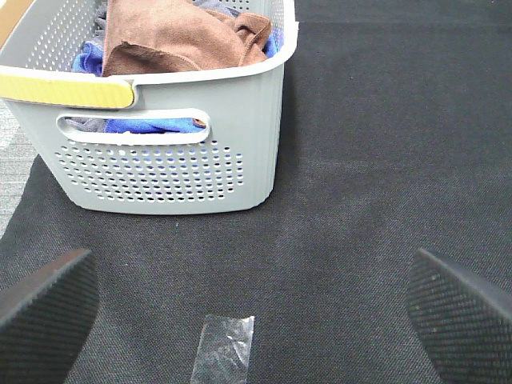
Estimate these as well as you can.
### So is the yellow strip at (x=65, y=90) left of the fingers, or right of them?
Left.

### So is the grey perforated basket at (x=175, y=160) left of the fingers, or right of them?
Left.

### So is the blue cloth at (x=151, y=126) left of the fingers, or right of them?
Left.

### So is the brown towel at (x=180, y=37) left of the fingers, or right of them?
Left.

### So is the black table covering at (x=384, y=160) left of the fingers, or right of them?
Right.

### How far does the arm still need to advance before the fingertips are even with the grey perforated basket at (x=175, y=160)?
23.3 cm.

